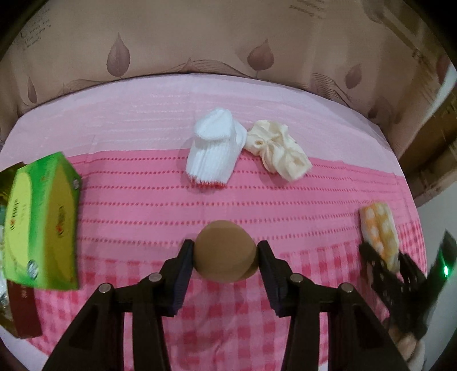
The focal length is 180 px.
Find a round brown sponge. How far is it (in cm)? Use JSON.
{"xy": [224, 251], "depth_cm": 10.4}
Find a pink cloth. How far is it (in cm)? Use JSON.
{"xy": [128, 205], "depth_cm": 16.8}
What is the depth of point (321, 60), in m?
0.253
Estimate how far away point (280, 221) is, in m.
0.186
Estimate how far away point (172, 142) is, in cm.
21.2
